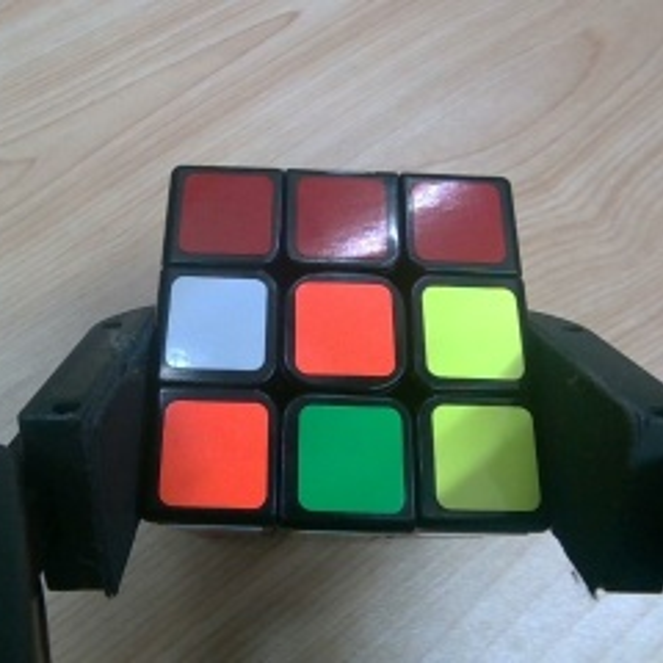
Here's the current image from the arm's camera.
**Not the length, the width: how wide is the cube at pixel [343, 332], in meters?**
Roughly 0.058 meters.

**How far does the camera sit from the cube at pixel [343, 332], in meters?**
It's roughly 0.094 meters from the lens.

